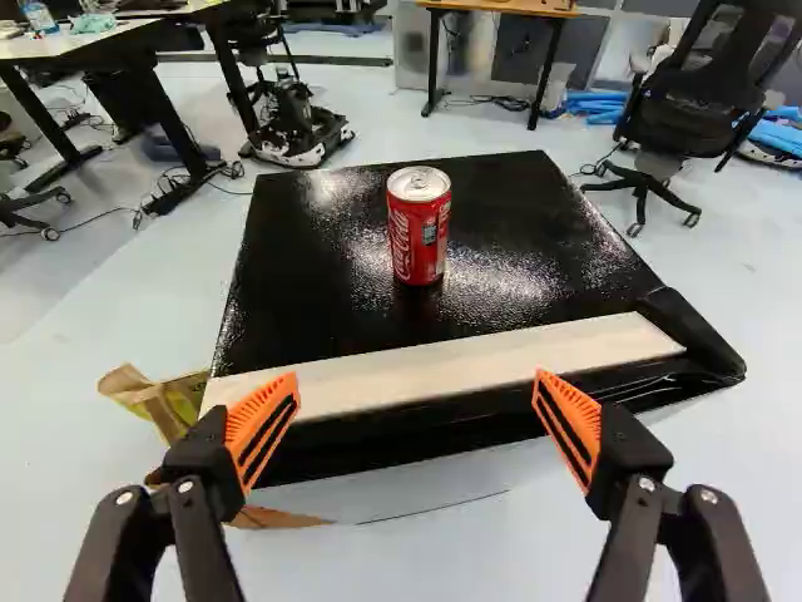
Hey, how wide's the red drink can, in metres? Answer in a sentence. Answer: In reality, the red drink can is 0.055 m wide.
If you stretched a string from the red drink can straight to the pale strip, how long would it be, in metres? Answer in a sentence. Answer: The straight-line distance between the red drink can and the pale strip is 0.128 m.
The length of the red drink can is what, in metres? Answer in a sentence. Answer: Lengthwise, the red drink can comes in at around 0.114 m.
For this image, determine the depth of the pale strip. Measure in metres. Answer in a sentence. Answer: The pale strip lies at roughly 0.269 m from the camera.
